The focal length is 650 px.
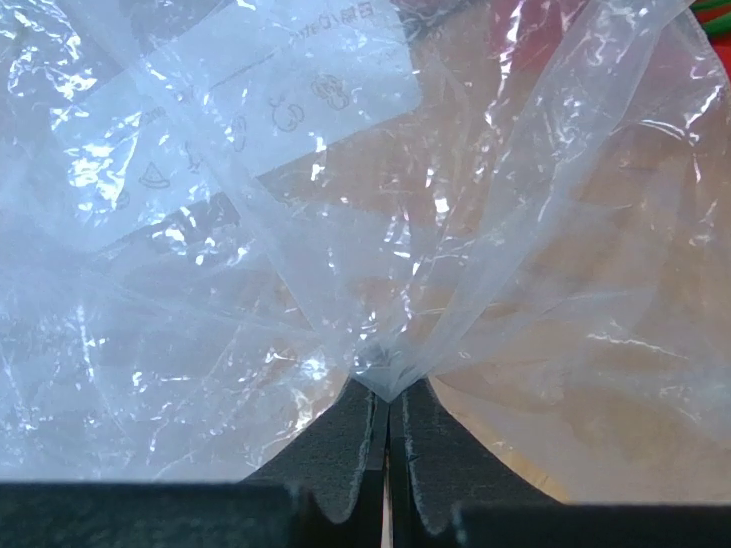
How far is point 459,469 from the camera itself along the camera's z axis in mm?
83

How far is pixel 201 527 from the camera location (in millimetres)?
33

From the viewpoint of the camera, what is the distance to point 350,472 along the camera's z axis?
3.21 inches

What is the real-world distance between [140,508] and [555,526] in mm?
21

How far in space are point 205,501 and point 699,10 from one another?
0.40m

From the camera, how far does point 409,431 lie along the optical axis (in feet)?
0.32

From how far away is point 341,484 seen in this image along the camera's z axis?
0.252 ft

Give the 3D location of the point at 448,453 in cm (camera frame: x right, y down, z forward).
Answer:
(1.2, 2.5, 8.9)

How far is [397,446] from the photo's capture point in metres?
0.09

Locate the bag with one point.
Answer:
(347, 194)

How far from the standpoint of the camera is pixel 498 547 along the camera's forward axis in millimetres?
32

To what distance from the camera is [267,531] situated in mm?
32

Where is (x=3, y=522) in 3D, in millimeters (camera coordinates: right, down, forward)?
(-18, 13, 33)
